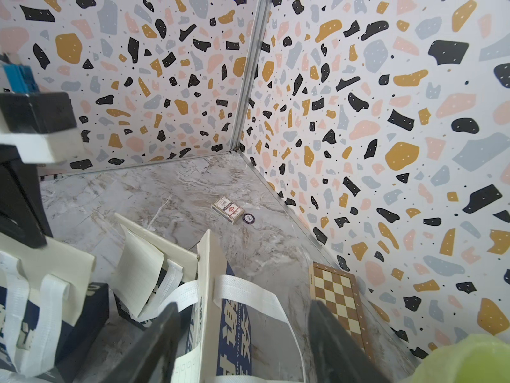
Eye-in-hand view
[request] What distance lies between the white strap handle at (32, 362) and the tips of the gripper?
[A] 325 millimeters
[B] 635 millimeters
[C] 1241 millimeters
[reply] A
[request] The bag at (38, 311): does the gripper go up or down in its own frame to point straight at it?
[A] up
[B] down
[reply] B
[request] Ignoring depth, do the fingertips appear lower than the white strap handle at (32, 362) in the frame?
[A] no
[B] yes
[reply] A
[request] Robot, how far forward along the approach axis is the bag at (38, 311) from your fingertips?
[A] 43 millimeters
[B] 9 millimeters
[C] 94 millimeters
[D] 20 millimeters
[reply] C
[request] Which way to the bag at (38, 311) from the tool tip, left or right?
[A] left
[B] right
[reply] A
